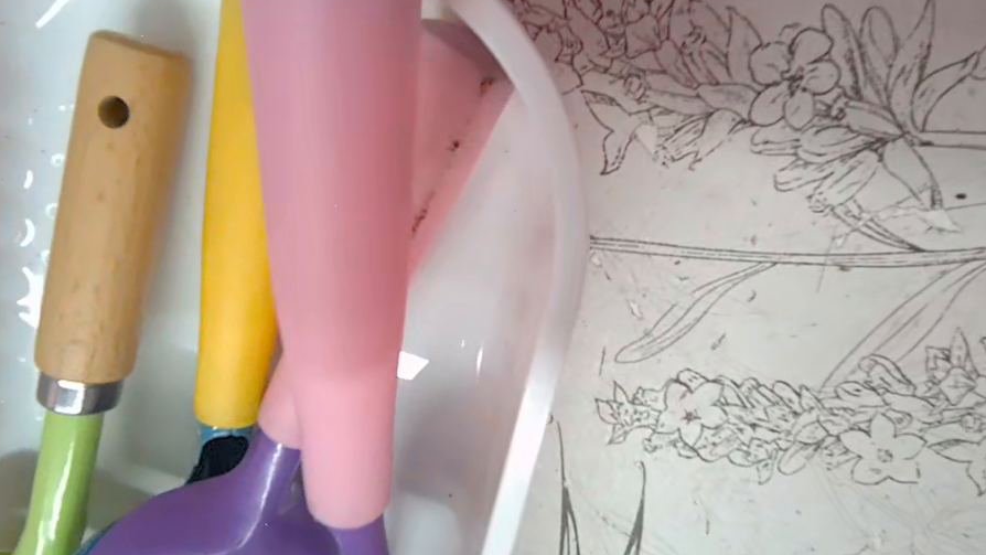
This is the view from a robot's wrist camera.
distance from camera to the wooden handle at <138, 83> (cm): 17
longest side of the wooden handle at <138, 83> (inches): 3
